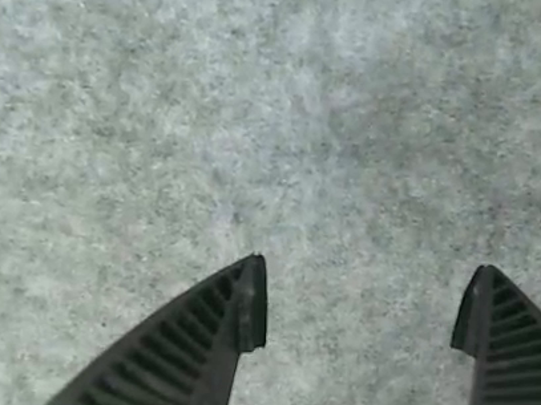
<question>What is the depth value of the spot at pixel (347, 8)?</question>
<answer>6 in</answer>
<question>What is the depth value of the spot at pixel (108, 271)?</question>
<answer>7 in</answer>
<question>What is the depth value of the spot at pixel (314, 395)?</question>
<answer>7 in</answer>
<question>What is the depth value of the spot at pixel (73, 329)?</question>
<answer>7 in</answer>
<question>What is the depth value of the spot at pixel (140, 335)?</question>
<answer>4 in</answer>
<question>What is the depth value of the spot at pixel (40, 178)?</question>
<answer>7 in</answer>
